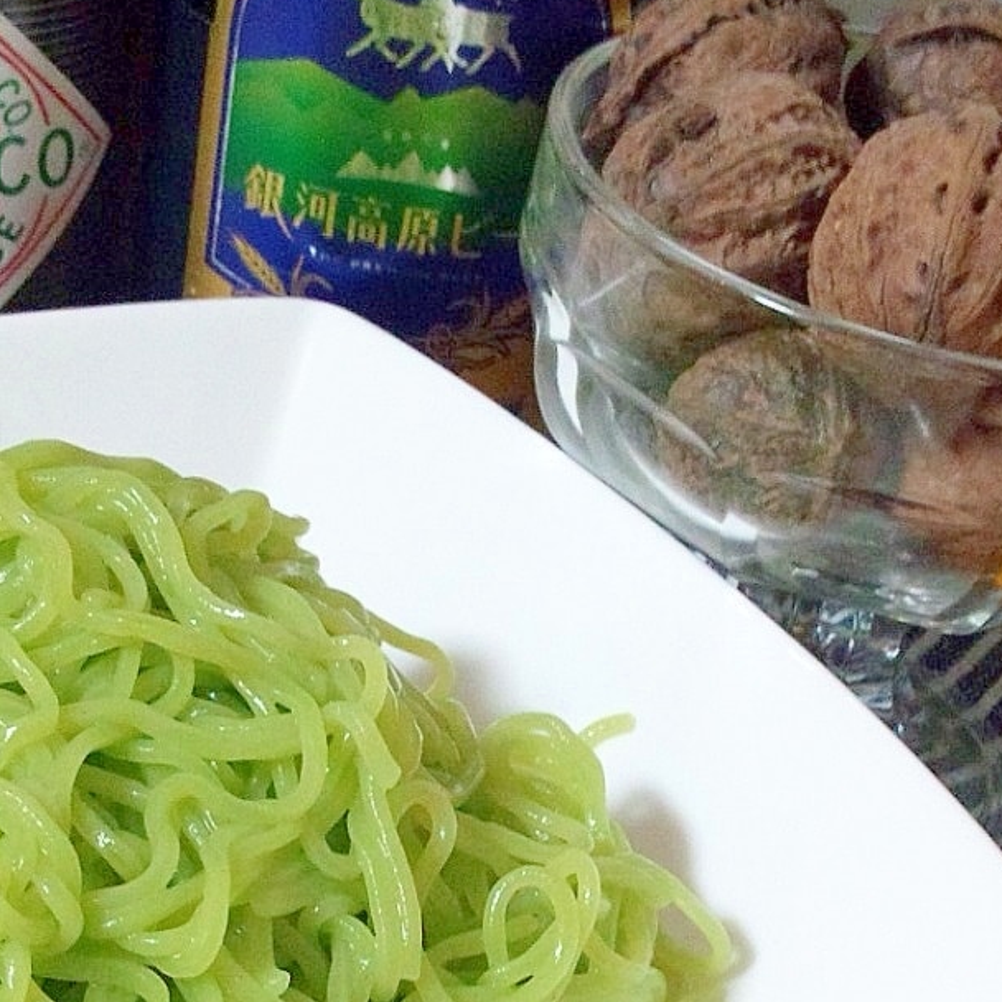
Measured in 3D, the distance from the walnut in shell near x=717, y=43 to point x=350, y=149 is 6 cm.
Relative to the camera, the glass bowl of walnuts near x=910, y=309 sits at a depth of 38 cm.
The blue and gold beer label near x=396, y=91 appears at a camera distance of 43 cm.
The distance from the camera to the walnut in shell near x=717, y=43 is 41 cm.
